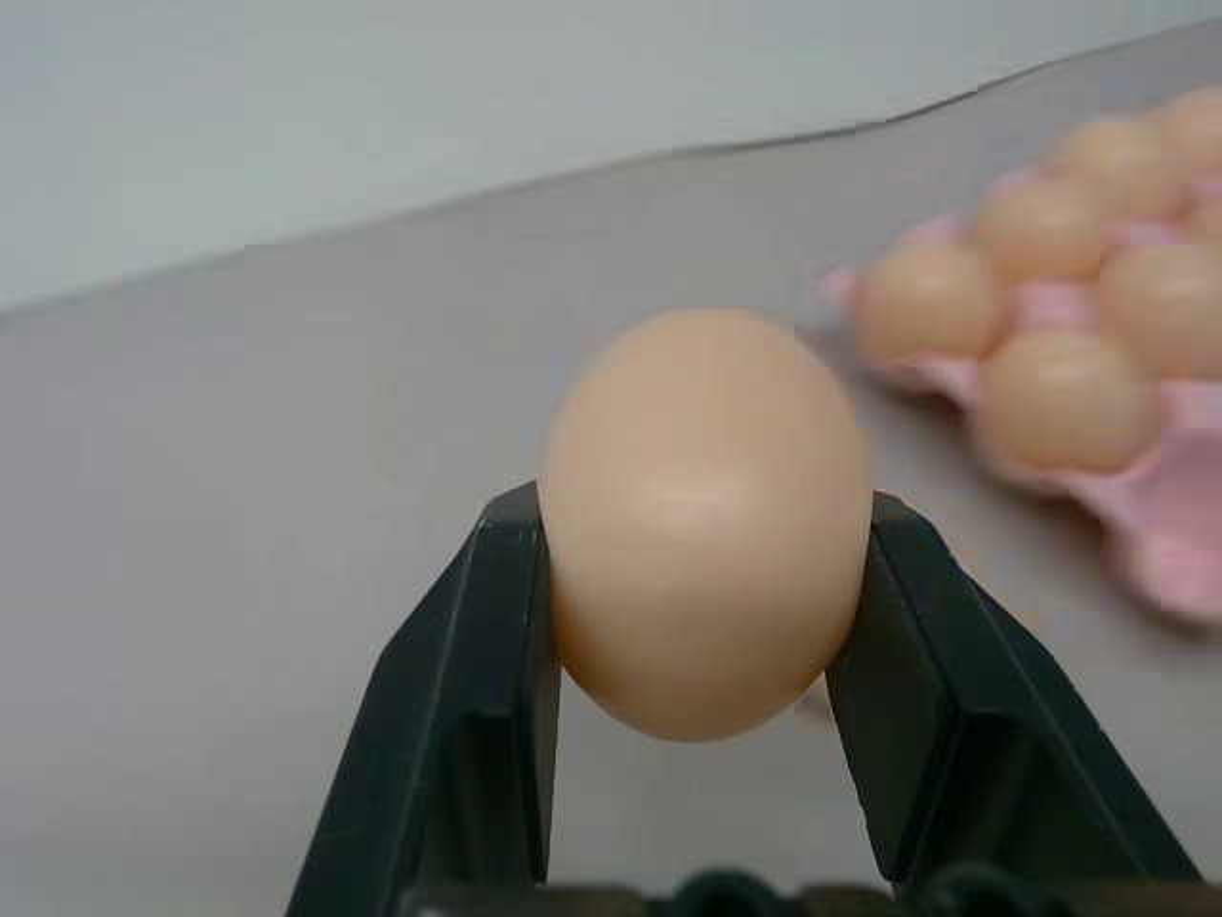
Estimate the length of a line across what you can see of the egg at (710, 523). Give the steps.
Physical span ~ 3.4 cm
Endpoints: (548, 542), (870, 506)
Span in pixels = sqrt((870 - 548)**2 + (542 - 506)**2) = 324 px
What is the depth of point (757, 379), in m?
0.08
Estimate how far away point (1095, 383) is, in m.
0.17
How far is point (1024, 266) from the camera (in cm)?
21.1
